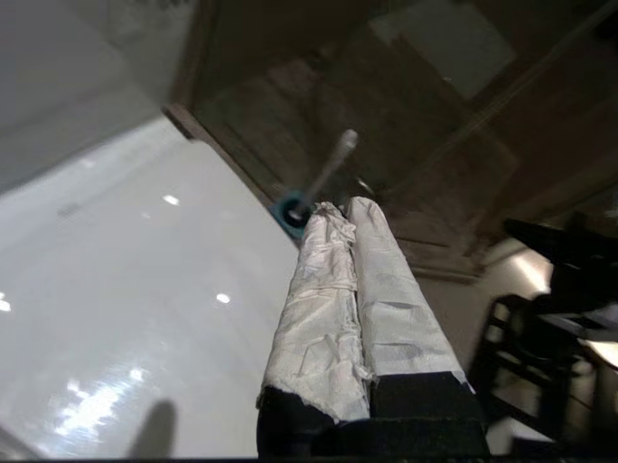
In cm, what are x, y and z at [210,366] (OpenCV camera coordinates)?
(-11.8, 16.3, 50.3)

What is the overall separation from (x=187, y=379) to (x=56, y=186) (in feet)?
0.901

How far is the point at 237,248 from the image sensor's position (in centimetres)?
58.0

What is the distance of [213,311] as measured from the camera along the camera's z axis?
1.745 feet

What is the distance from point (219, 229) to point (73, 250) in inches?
7.07

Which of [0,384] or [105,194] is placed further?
[105,194]

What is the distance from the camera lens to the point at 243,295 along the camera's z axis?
0.560 meters

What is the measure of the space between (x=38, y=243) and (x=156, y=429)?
0.805 feet

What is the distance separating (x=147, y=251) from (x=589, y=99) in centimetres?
153.8

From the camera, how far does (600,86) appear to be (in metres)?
1.383

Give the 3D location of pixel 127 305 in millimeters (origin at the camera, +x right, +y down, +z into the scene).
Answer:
(-210, 86, 485)

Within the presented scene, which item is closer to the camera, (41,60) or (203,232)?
(41,60)

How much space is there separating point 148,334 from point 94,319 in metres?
0.061

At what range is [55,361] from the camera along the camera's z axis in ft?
1.418

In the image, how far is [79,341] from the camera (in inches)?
17.71

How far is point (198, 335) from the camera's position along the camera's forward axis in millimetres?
512

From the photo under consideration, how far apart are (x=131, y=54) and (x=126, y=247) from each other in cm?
21.8

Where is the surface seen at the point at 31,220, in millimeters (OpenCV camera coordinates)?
(-311, -12, 468)

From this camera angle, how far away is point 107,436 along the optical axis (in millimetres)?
428

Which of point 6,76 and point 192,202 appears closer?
point 6,76

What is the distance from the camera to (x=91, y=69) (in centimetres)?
40.8
